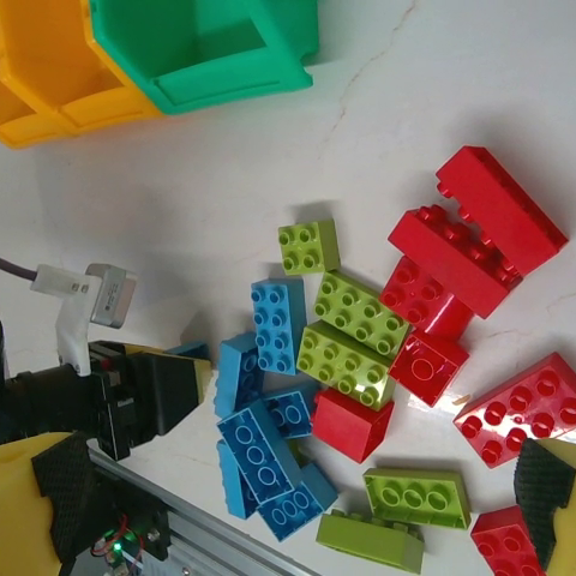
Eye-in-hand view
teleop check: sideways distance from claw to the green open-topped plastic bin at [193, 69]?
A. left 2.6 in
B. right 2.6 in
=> A
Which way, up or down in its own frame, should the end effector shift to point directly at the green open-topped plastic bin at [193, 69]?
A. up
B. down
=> A
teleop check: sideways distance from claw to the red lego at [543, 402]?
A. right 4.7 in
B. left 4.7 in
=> A
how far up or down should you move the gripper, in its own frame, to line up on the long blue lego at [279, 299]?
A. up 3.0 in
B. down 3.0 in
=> B
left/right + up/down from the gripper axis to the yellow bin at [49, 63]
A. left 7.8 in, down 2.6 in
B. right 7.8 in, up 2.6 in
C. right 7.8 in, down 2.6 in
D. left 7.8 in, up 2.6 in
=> D
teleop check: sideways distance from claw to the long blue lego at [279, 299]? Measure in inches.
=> Left 0.6 in
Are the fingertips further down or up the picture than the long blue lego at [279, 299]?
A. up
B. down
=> B
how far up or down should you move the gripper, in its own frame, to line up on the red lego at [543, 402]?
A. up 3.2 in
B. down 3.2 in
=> B
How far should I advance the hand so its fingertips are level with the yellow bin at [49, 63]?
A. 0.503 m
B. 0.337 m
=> B
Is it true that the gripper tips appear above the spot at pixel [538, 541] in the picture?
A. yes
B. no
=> A
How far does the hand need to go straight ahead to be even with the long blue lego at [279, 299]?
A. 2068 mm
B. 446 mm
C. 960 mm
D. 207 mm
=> D
